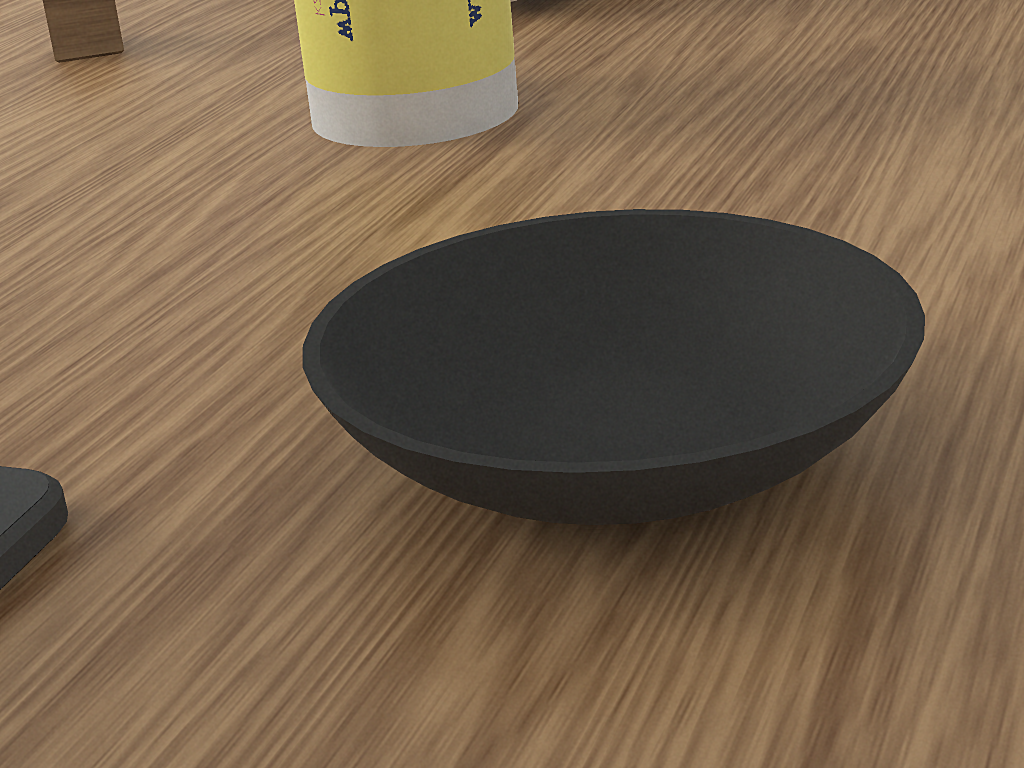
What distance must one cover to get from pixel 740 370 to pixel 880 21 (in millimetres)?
269

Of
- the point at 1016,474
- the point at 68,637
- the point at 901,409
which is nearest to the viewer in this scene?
the point at 68,637

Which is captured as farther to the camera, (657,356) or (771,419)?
(657,356)

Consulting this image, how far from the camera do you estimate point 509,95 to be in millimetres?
482

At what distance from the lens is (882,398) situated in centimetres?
26.1

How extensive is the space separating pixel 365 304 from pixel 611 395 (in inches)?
1.93

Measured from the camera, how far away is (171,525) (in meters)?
0.29

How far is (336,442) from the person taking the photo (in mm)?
313

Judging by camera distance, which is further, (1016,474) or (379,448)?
(1016,474)

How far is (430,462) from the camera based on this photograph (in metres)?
0.25

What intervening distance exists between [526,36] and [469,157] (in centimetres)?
12.4

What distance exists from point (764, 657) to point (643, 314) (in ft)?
0.34

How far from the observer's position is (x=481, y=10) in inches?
18.18

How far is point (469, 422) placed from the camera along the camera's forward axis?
1.007 ft

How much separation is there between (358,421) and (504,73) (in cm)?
23.4

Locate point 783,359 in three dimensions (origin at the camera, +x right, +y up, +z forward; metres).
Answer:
(0.051, 0.005, 0.312)

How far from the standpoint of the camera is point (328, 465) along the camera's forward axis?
305 millimetres

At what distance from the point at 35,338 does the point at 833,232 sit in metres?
0.18

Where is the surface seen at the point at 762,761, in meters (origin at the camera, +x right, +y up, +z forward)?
(0.033, -0.050, 0.222)

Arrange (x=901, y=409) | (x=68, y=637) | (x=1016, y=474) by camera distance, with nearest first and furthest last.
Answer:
1. (x=68, y=637)
2. (x=1016, y=474)
3. (x=901, y=409)

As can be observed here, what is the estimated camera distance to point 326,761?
229 millimetres

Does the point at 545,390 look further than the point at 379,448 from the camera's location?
Yes

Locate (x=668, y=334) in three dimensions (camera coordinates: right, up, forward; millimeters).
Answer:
(31, 10, 328)
